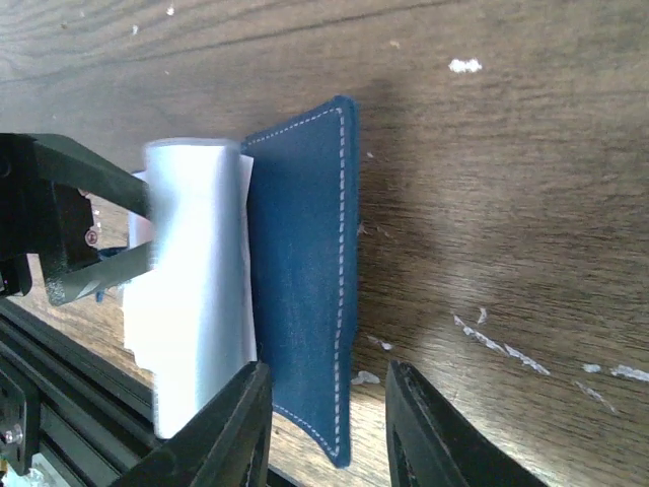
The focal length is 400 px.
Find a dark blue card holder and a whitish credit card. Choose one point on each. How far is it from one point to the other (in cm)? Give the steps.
Dark blue card holder: at (299, 275), depth ≈ 12.2 cm
Whitish credit card: at (194, 285), depth ≈ 12.4 cm
Difference in the image plane ≈ 3.3 cm
Depth difference = 12.4 - 12.2 = 0.2 cm
Distance = sqrt(difference in the image plane^2 + depth difference^2) = sqrt(3.3^2 + 0.2^2) = 3.3 cm
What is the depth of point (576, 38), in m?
0.100
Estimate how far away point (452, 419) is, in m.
0.065
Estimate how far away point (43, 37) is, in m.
0.287
